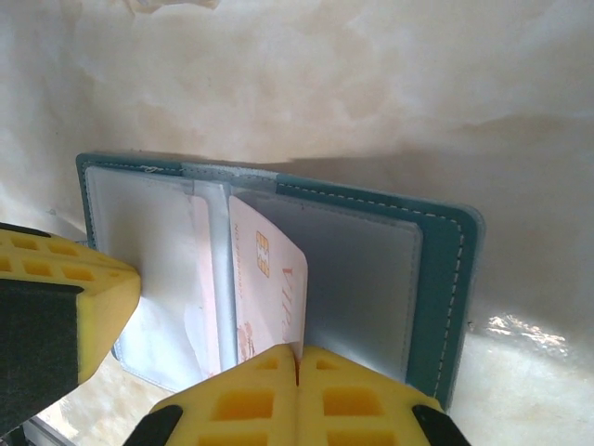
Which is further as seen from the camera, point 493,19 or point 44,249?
point 44,249

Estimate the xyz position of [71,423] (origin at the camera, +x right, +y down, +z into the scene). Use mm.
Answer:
(-152, 133, 244)

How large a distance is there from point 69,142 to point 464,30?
0.158 meters

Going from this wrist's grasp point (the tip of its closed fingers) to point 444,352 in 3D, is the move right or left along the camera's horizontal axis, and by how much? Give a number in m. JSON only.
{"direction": "right", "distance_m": 0.040}

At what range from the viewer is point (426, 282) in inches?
3.83

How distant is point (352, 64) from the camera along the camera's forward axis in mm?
96

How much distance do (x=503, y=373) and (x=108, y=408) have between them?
8.43 inches

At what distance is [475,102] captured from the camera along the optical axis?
8.6 cm

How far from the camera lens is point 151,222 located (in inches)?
5.43

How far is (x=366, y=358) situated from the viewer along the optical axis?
111mm

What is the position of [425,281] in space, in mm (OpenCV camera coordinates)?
(34, 14, 97)

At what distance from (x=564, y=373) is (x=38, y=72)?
218mm

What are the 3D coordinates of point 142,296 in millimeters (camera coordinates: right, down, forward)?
(-65, 29, 152)

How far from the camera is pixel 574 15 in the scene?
0.074 m

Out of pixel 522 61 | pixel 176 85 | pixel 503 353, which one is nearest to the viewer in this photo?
pixel 522 61

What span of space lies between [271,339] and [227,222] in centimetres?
4.1

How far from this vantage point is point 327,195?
0.105 metres

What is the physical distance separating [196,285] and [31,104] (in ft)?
0.385

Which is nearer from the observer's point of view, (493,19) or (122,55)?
(493,19)

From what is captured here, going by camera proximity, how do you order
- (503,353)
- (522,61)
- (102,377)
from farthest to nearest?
(102,377) > (503,353) > (522,61)

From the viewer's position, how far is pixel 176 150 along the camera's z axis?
5.20 inches

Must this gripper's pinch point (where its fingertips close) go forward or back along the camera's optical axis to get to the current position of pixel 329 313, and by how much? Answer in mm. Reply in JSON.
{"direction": "forward", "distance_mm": 19}

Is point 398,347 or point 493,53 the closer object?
point 493,53

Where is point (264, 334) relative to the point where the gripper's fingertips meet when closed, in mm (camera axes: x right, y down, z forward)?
(-11, -2, 20)

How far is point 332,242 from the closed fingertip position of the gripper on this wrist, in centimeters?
3.5

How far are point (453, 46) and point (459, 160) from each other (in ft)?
0.087

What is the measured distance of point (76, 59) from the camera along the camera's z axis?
5.60 inches
